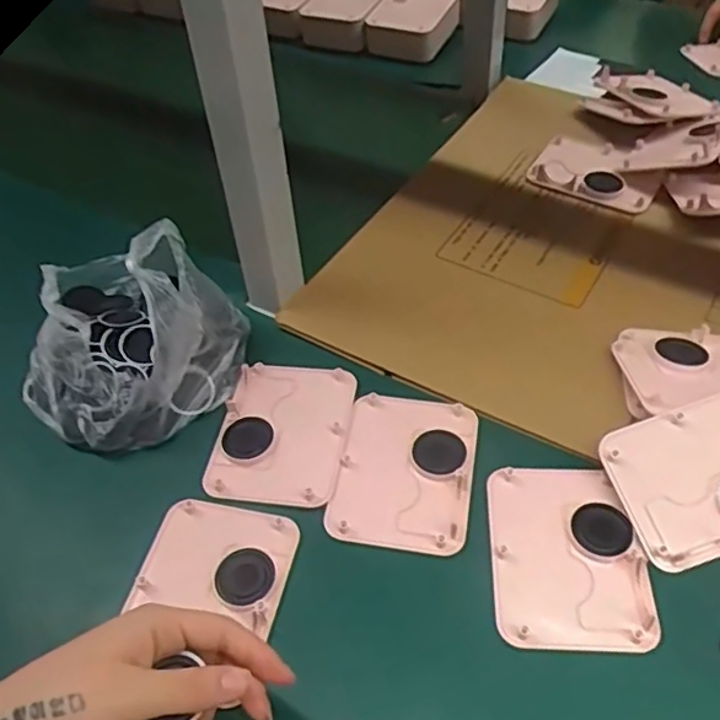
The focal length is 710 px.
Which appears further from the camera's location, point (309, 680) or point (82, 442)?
point (82, 442)

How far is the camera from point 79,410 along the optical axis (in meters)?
0.552

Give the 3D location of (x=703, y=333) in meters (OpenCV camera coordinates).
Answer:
(0.275, -0.021, 0.565)

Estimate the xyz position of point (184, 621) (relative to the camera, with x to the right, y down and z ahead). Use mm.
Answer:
(-91, 135, 365)

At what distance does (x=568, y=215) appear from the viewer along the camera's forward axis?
70.1 centimetres

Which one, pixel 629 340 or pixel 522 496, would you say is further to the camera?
pixel 629 340

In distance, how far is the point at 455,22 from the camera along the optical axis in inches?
38.46

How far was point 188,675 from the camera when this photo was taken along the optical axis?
13.51 inches

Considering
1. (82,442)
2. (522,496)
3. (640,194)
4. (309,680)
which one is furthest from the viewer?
(640,194)

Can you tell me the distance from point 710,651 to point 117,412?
0.430 m

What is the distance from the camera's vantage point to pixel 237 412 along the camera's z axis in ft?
1.815

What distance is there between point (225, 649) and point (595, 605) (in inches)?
9.03

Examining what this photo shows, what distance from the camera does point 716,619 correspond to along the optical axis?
0.430 meters

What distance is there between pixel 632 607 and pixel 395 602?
147 millimetres

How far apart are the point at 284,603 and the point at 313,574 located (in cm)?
2.7

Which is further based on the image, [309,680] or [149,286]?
[149,286]

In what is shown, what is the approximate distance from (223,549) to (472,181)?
0.454 meters

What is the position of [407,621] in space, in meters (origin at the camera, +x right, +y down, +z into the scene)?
(0.030, 0.165, 0.445)

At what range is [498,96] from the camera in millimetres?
862

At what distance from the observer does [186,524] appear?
0.496 metres

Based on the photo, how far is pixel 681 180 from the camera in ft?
2.373

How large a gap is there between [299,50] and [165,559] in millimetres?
824

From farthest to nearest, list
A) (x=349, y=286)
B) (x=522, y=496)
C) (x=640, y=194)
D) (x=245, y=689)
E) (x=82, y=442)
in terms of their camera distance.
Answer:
1. (x=640, y=194)
2. (x=349, y=286)
3. (x=82, y=442)
4. (x=522, y=496)
5. (x=245, y=689)
